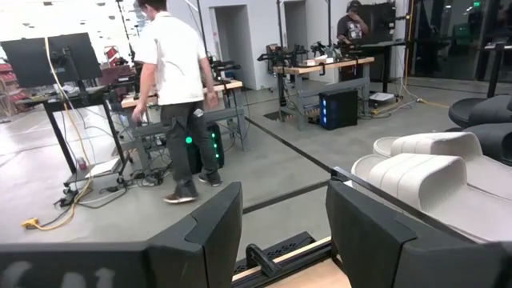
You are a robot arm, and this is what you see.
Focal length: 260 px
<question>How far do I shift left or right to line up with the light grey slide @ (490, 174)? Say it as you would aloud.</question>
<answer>twenty-nine centimetres right</answer>
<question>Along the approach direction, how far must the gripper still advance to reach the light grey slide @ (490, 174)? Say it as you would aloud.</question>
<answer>twenty centimetres</answer>
